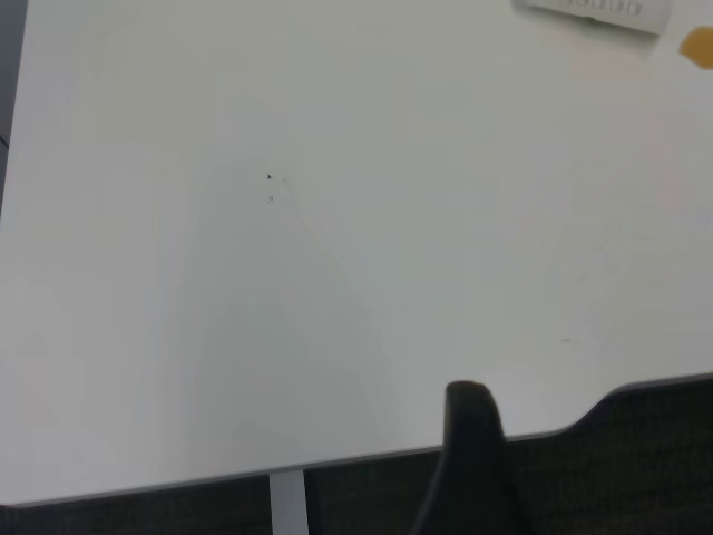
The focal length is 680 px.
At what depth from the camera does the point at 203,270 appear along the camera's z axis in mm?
532

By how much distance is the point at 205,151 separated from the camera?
58.1 centimetres

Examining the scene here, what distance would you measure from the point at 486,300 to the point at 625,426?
42.51 inches

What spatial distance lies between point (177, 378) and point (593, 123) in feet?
1.283

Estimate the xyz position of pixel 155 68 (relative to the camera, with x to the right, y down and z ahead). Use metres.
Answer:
(-0.189, -0.188, 0.624)

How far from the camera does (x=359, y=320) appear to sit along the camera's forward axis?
50.7cm

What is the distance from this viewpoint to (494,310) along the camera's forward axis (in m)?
0.505

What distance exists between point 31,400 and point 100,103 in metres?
0.269

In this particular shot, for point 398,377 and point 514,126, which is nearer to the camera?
point 398,377

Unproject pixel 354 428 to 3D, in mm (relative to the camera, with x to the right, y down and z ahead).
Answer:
(-6, 106, 472)

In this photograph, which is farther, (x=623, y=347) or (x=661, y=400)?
(x=661, y=400)

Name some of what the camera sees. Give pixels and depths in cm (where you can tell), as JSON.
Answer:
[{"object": "stain", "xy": [696, 45], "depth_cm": 60.5}, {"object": "cup", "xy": [596, 9]}]

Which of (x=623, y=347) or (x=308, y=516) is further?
(x=308, y=516)

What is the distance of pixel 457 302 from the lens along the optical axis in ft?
1.671

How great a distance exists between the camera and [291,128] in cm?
58.7

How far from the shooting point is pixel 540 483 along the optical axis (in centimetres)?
140.2

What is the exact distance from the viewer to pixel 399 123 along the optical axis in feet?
1.917

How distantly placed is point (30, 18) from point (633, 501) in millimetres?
1323
